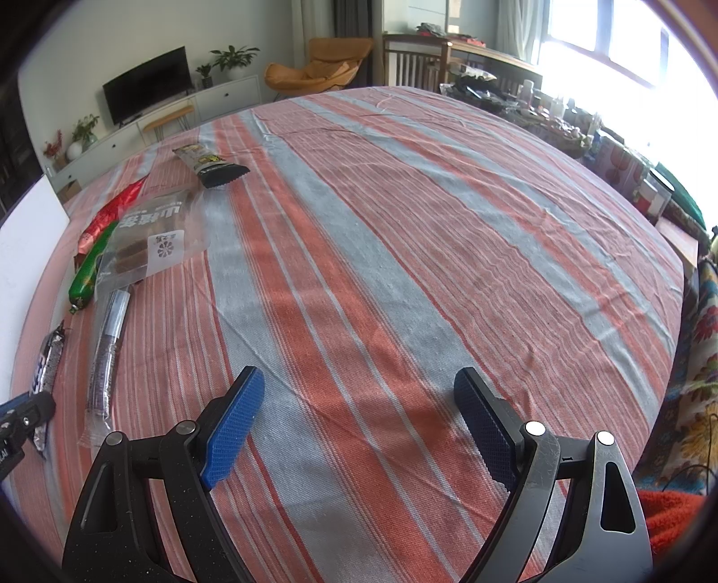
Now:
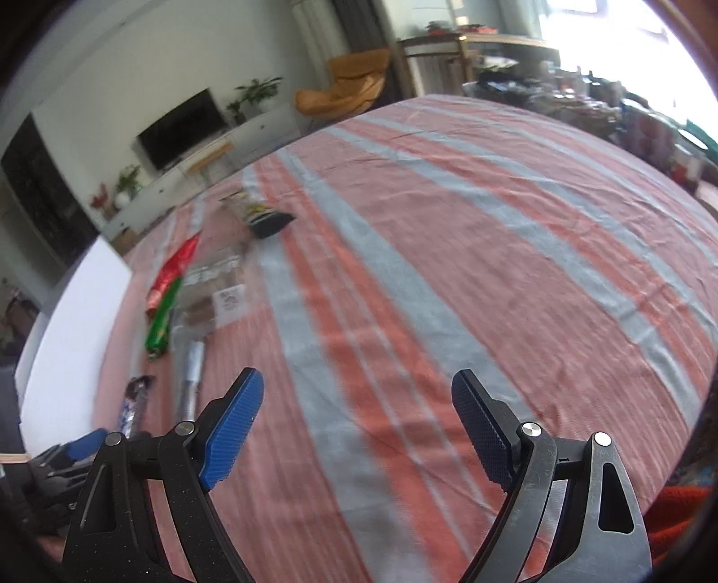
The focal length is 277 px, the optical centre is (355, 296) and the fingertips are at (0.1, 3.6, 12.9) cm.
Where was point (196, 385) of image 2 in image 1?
[116, 342]
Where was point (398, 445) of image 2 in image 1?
[352, 427]
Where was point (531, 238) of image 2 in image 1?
[498, 225]
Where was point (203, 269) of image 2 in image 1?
[142, 212]
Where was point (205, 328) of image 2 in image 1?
[133, 276]
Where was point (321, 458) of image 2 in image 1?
[258, 438]
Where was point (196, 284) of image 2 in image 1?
[132, 227]
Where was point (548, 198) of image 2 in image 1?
[516, 194]
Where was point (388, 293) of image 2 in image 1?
[344, 255]
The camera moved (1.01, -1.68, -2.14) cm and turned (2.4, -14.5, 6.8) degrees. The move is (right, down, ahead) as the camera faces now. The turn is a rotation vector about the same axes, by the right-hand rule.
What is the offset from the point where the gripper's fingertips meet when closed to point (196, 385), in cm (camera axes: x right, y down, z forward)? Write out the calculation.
Same point in image 1: (116, 342)
Lens distortion: too large to triangulate
Estimated depth ≈ 17.4 cm
Right of the camera ≈ -11.8 cm
Down from the camera ≈ 6.6 cm
From the fingertips = (right, down, depth) − fingertips = (-11.8, 6.6, 17.4) − (0.1, 3.6, 12.9) = (-11.9, 3.0, 4.5) cm
If I closed now, would that point be between the fingertips? no
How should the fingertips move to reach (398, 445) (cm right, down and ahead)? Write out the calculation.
Same point in image 1: (352, 427)
Lens distortion: too large to triangulate
Estimated depth ≈ 12.1 cm
Right of the camera ≈ 2.1 cm
Down from the camera ≈ 7.4 cm
From the fingertips = (right, down, depth) − fingertips = (2.1, 7.4, 12.1) − (0.1, 3.6, 12.9) = (2.0, 3.8, -0.8) cm
If I closed now, would that point be between the fingertips? no
